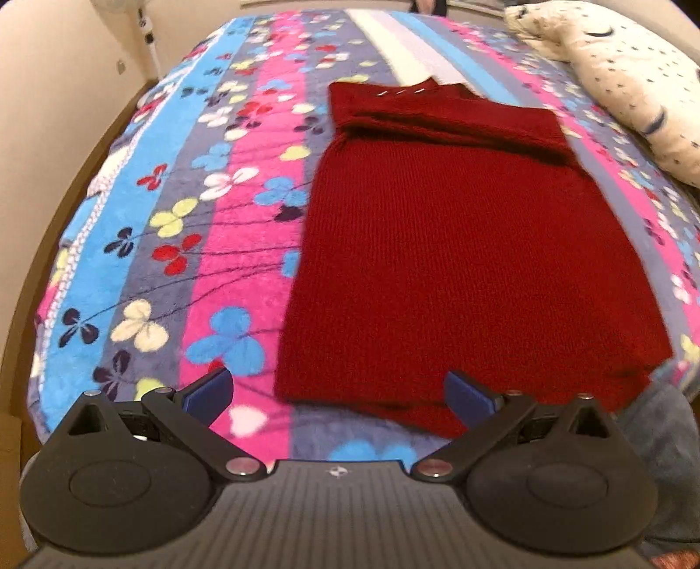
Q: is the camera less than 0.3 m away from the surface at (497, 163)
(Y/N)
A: N
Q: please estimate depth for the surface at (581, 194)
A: About 40.9 cm
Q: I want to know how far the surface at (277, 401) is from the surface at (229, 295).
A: About 12.0 cm
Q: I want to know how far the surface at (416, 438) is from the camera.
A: About 26.2 cm
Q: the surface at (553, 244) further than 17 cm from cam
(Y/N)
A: Y
